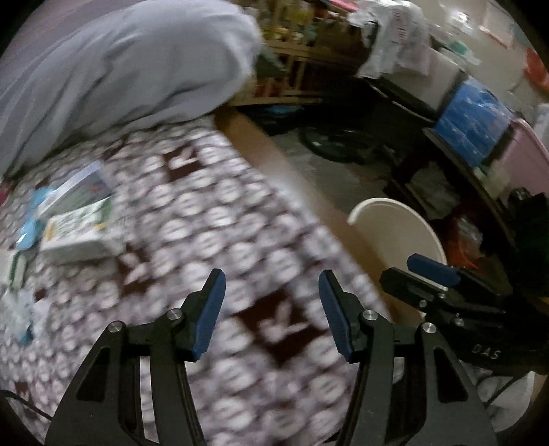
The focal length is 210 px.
The range from the camera to the patterned bedspread seen at (213, 240) is 7.7 inches.
The range from the camera to point (340, 80) is 39.8 inches.
The range from the camera to point (337, 265) is 7.1 inches.
The range from the camera to point (395, 285) is 5.1 inches.
